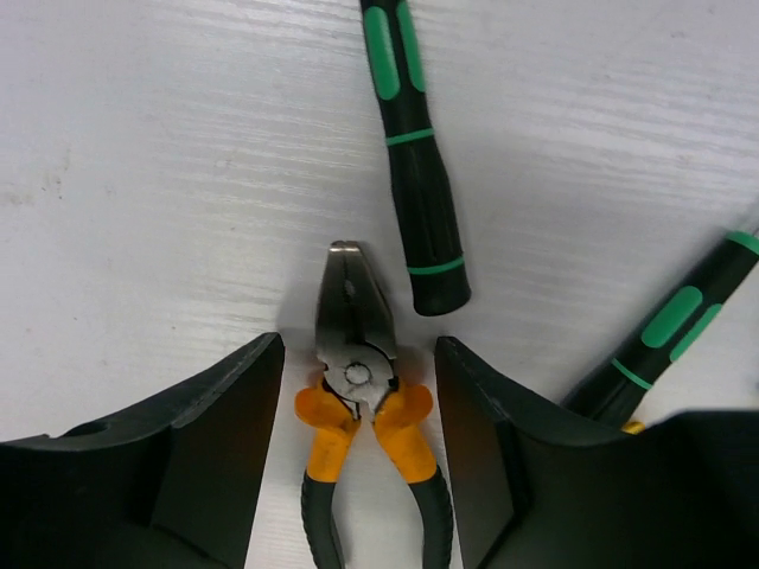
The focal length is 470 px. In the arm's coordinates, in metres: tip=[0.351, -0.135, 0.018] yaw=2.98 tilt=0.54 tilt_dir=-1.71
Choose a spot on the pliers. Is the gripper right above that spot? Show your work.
Pliers: at (357, 350)
Spot straight below the gripper: (357, 344)
Offset right in the picture ≈ 0.001 m
Offset up in the picture ≈ 0.001 m
Picture right, in the arm's axes = (cos(yaw), sin(yaw)) = (cos(2.98), sin(2.98)) = (-0.987, 0.161)
Picture up, in the arm's axes = (-sin(yaw), cos(yaw)) = (-0.161, -0.987)
Move = offset right · picture right + offset up · picture up = 0.001 · (-0.987, 0.161) + 0.001 · (-0.161, -0.987) = (-0.001, -0.001) m
Target = tip + move = (0.351, -0.135) + (-0.001, -0.001) = (0.350, -0.136) m
Length of the move = √((-0.001)² + (-0.001)²) = 0.001 m
Lined up (within 0.02 m)? 0.001 < 0.02, so yes
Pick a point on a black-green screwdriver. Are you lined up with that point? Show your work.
Black-green screwdriver: at (422, 198)
Spot straight below the gripper: (357, 344)
Offset right in the picture ≈ 0.019 m
Offset up in the picture ≈ 0.048 m
Picture right, in the arm's axes = (cos(yaw), sin(yaw)) = (cos(2.98), sin(2.98)) = (-0.987, 0.161)
Picture up, in the arm's axes = (-sin(yaw), cos(yaw)) = (-0.161, -0.987)
Move = offset right · picture right + offset up · picture up = 0.019 · (-0.987, 0.161) + 0.048 · (-0.161, -0.987) = (-0.026, -0.044) m
Target = tip + move = (0.351, -0.135) + (-0.026, -0.044) = (0.325, -0.179) m
Length of the move = √((-0.026)² + (-0.044)²) = 0.051 m
Lined up (within 0.02 m)? 0.051 ≥ 0.02, so no
